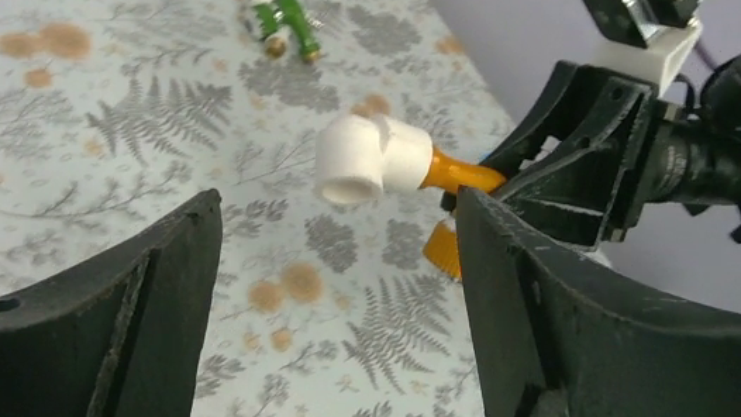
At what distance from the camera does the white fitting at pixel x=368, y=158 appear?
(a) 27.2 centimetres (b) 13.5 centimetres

a

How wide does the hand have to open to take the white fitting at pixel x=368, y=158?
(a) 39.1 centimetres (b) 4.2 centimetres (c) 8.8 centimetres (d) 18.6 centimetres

b

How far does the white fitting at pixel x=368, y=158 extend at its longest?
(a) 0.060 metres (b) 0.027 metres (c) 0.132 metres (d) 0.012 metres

a

